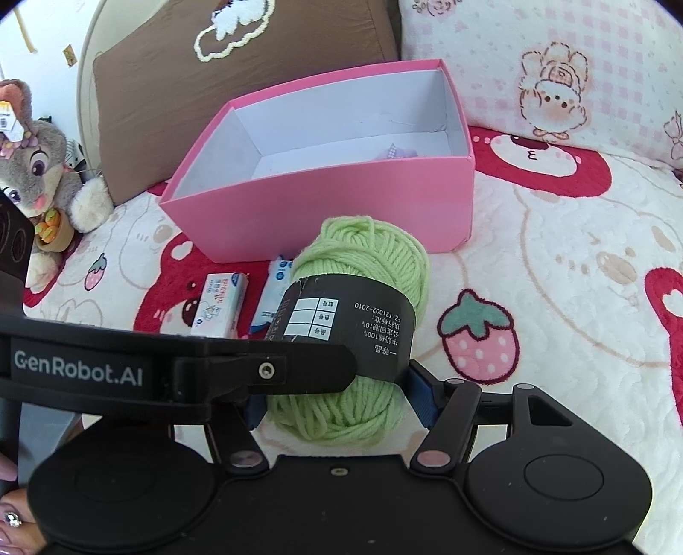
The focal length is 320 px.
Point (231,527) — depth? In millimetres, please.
Point (231,527) sits about 39 millimetres away.
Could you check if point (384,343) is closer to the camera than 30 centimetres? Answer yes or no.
Yes
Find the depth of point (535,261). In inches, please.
Close to 9.7 inches.
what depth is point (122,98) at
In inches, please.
Point (122,98) sits about 16.5 inches away.
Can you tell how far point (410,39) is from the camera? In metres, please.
Its depth is about 0.304 metres.
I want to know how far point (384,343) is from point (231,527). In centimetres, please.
About 9.0 centimetres apart.
